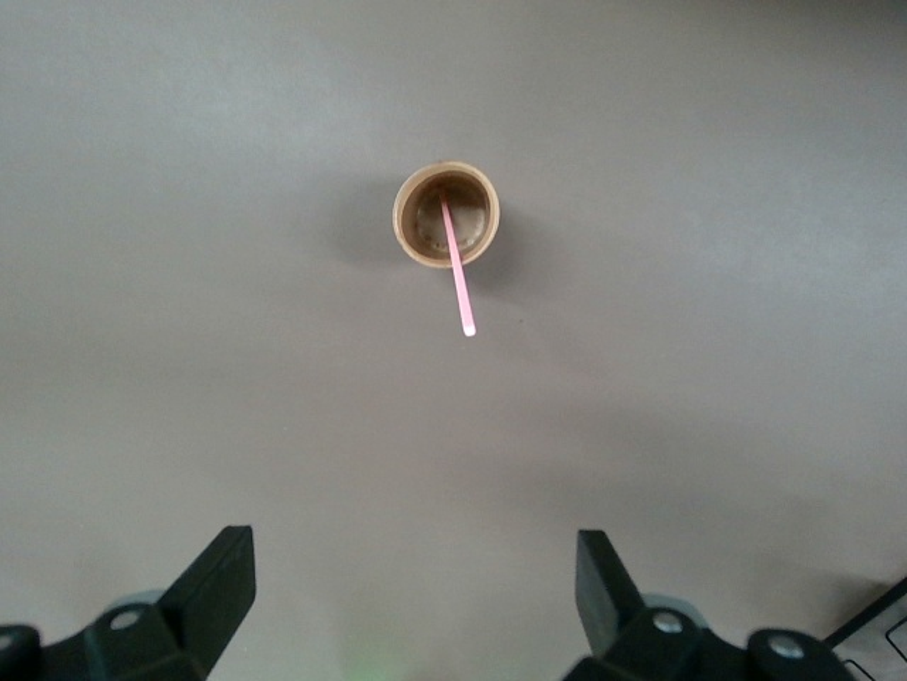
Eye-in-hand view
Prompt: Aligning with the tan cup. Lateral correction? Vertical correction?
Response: Right: 0.031 m, up: 0.149 m

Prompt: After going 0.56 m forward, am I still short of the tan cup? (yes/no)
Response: No

